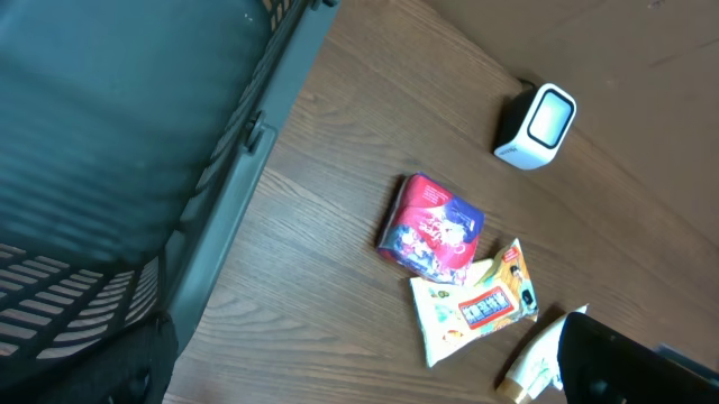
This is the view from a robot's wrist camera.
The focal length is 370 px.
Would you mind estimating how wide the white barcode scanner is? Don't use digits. ten centimetres
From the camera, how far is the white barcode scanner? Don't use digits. fifty-eight centimetres
